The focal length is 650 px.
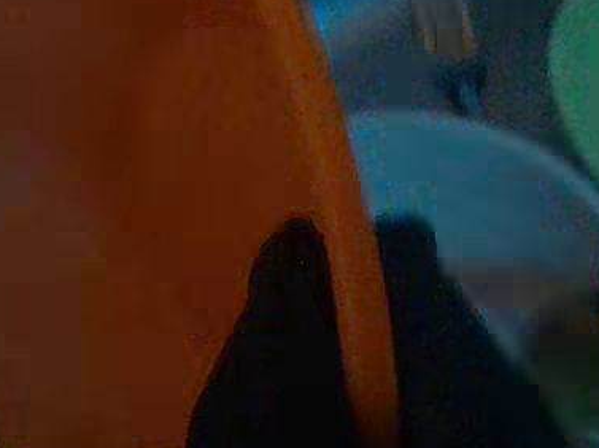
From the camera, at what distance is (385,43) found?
323 millimetres

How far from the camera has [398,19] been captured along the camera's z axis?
32.3 centimetres

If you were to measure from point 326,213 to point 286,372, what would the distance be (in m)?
0.017

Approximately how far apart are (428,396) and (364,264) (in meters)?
0.014

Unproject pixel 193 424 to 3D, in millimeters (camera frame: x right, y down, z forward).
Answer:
(-11, 20, 63)

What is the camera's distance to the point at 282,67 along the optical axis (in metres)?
0.064

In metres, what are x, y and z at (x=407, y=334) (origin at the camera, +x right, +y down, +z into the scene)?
(0.011, 0.012, 0.066)

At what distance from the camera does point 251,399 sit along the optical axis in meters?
0.063

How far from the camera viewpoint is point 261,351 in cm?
6.7

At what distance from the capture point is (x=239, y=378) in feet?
0.212

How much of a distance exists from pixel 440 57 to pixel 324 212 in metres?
0.271

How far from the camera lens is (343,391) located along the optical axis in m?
0.064

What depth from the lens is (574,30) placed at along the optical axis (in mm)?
282

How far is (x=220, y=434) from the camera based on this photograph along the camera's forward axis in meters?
0.061

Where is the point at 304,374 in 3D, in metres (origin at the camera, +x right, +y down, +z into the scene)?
(0.000, 0.015, 0.065)
